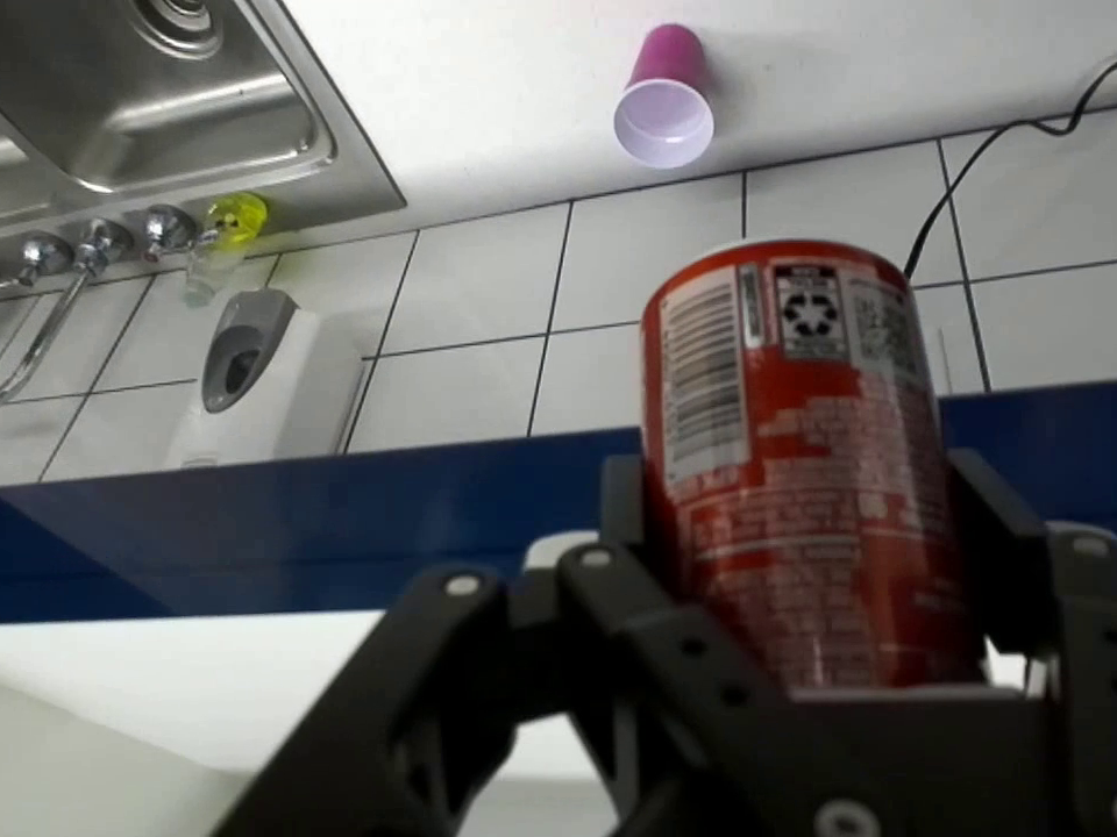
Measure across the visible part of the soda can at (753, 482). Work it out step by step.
True span: about 5.1 cm
Opposite edges: (648, 503), (941, 447)
Apparent span = sqrt((941 - 648)^2 + (503 - 447)^2) = 298 px
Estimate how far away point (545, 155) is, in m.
0.951
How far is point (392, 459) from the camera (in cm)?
36.4
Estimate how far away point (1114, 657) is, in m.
0.090
